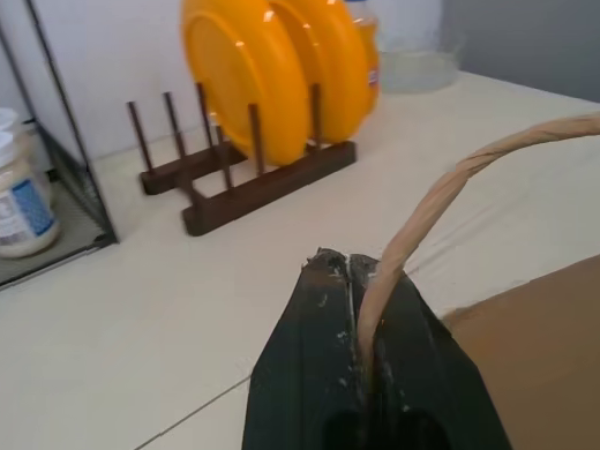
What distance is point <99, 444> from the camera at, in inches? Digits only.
9.8

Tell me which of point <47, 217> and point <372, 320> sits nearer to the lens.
point <372, 320>

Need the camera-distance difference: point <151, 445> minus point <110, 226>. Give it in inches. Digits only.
-6.1

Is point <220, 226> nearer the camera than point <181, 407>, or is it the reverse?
point <181, 407>

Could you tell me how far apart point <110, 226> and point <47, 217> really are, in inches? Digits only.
2.1

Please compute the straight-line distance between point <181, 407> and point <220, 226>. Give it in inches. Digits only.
7.3

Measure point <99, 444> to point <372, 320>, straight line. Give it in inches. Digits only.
9.6

